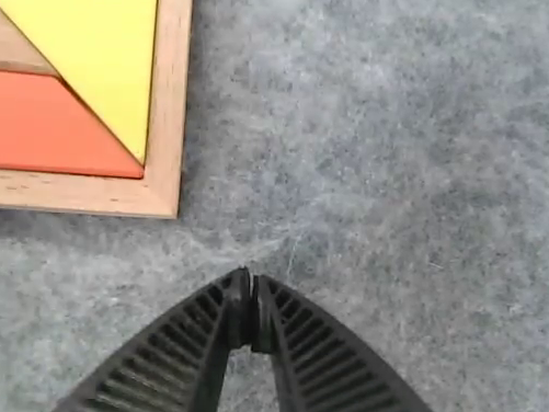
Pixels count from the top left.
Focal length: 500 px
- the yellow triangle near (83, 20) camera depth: 138 mm
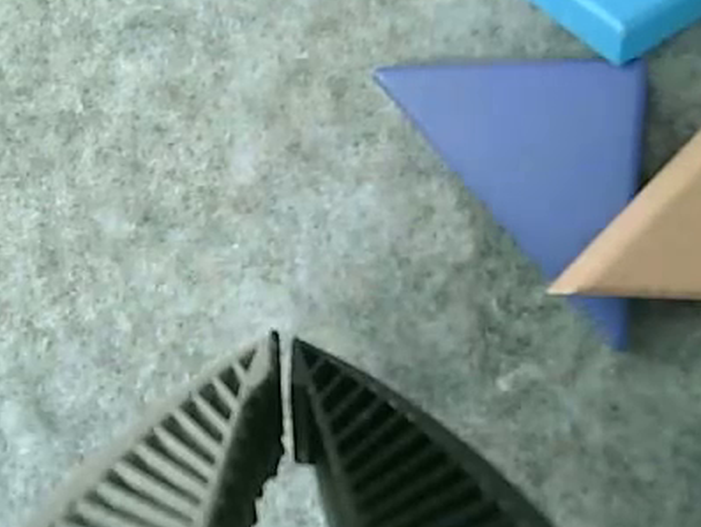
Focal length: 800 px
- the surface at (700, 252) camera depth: 116 mm
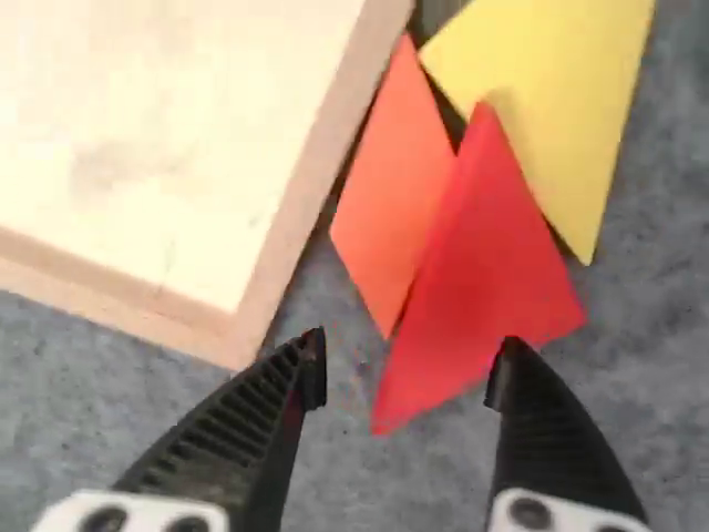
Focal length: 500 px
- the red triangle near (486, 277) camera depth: 126 mm
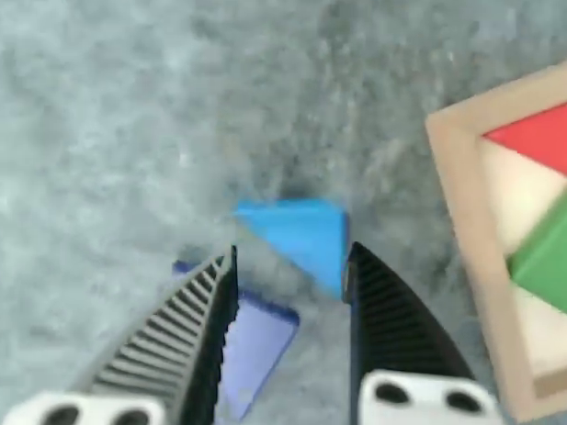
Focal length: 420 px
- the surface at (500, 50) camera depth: 113 mm
